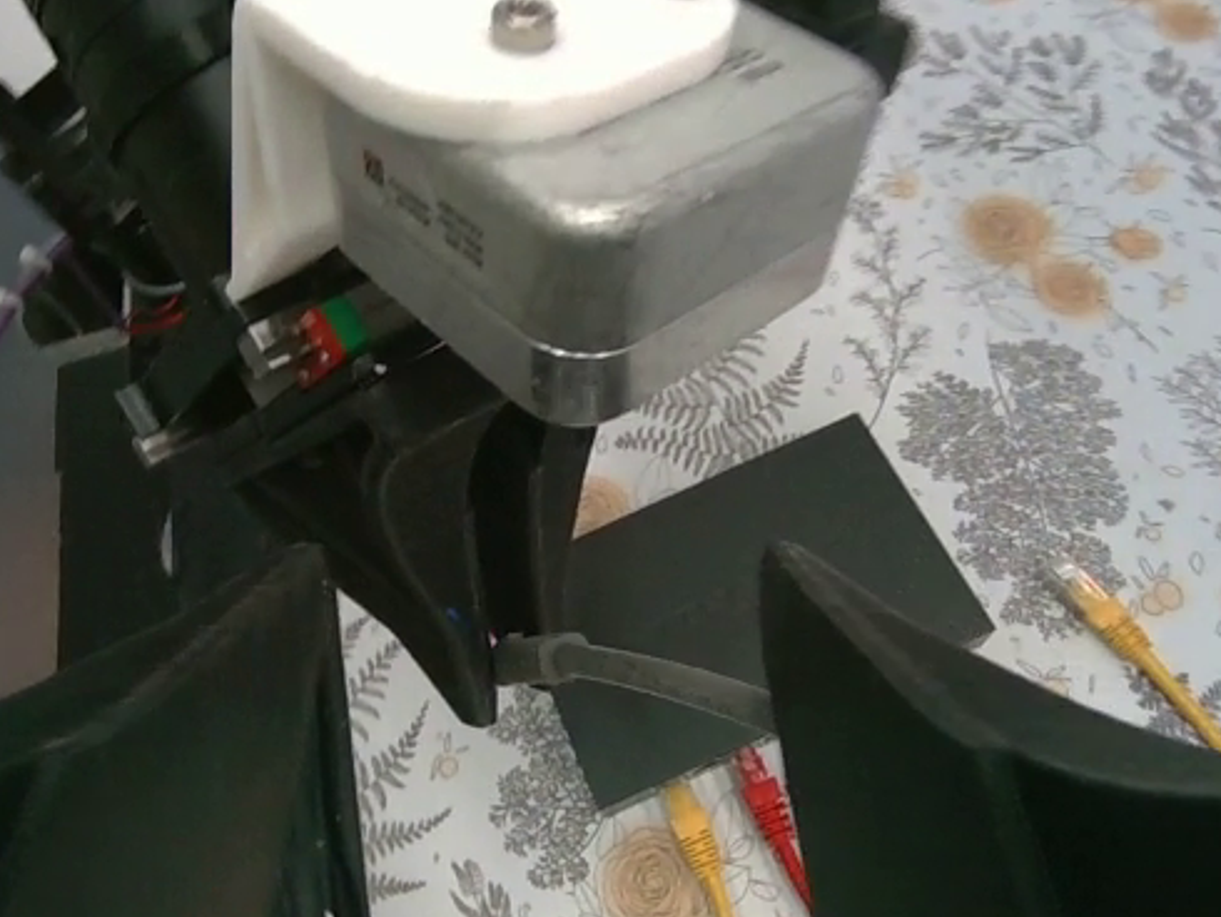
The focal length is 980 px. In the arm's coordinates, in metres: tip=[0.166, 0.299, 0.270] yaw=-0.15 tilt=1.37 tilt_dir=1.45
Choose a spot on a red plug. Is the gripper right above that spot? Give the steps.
Red plug: pixel (758, 788)
Where the gripper would land: (542, 565)
Error right in the image ≈ 0.038 m
Error up in the image ≈ 0.004 m
Image right, in the arm's axes = (cos(yaw), sin(yaw)) = (cos(-0.15), sin(-0.15)) = (0.989, -0.149)
Image up, in the arm's axes = (-sin(yaw), cos(yaw)) = (0.149, 0.989)
Move = error right · image right + error up · image up = 0.038 · (0.989, -0.149) + 0.004 · (0.149, 0.989) = (0.038, -0.002) m
Goal = tip + move = (0.166, 0.299) + (0.038, -0.002) = (0.204, 0.297) m
Distance to move = √(0.038² + (-0.002)²) = 0.038 m
Lined up (within 0.02 m)? 0.038 ≥ 0.02, so no
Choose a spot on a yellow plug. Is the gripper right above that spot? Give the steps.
Yellow plug: pixel (1090, 601)
Where the gripper would land: (542, 565)
Error right in the image ≈ 0.167 m
Error up in the image ≈ 0.068 m, ignoring height (the point only appears below the landing spot because of the viewpoint)
Image right, in the arm's axes = (cos(yaw), sin(yaw)) = (cos(-0.15), sin(-0.15)) = (0.989, -0.149)
Image up, in the arm's axes = (-sin(yaw), cos(yaw)) = (0.149, 0.989)
Move = error right · image right + error up · image up = 0.167 · (0.989, -0.149) + 0.068 · (0.149, 0.989) = (0.175, 0.042) m
Goal = tip + move = (0.166, 0.299) + (0.175, 0.042) = (0.341, 0.341) m
Distance to move = √(0.175² + 0.042²) = 0.180 m
Lined up (within 0.02 m)? 0.180 ≥ 0.02, so no
